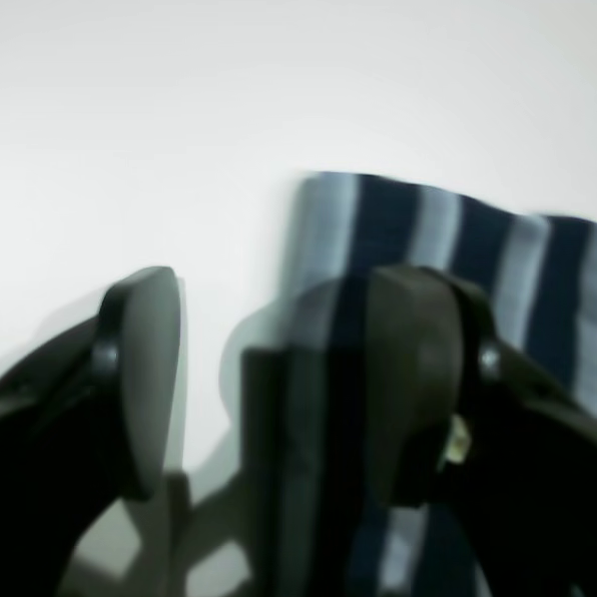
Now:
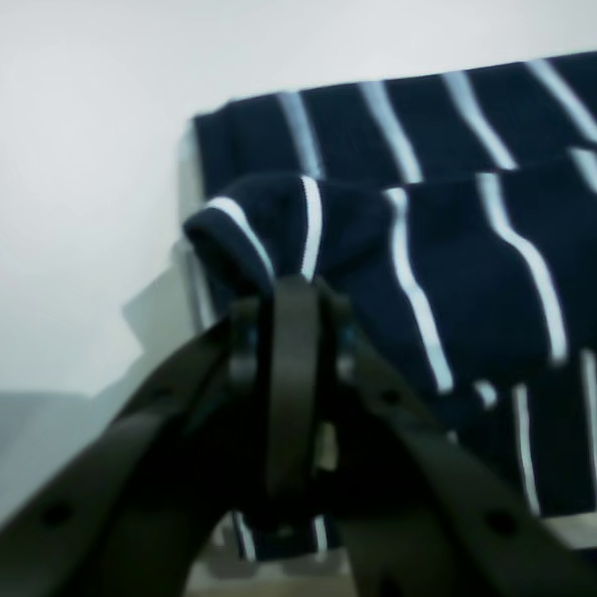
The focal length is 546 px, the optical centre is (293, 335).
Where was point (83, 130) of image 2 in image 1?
out of view
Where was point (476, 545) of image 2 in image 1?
on the gripper
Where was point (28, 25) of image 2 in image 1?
out of view
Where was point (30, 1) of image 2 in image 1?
out of view
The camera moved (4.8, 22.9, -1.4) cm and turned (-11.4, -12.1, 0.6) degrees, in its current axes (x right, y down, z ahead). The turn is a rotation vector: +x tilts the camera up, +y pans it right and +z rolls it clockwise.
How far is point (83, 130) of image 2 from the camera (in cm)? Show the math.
Same point in image 1: out of view, so can't triangulate
Depth ≈ 20.0 cm
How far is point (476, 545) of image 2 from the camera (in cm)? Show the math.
Same point in image 1: it moves with the camera, so can't triangulate
Depth ≈ 6.0 cm
